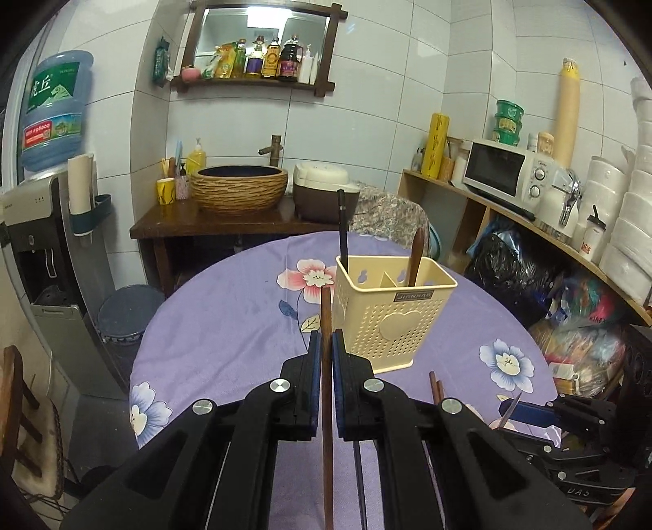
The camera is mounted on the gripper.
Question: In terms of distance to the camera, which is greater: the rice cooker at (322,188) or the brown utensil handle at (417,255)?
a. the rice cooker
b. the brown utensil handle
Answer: a

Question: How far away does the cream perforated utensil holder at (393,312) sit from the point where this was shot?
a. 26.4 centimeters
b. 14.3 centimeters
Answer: a

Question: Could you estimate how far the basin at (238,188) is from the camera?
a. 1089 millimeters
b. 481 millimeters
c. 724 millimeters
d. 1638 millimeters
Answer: c

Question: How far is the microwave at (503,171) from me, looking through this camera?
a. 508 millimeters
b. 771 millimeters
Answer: b

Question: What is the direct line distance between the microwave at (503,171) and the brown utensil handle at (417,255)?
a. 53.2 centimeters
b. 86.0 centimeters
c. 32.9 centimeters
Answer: b

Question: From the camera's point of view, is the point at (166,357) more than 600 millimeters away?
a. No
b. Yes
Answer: a

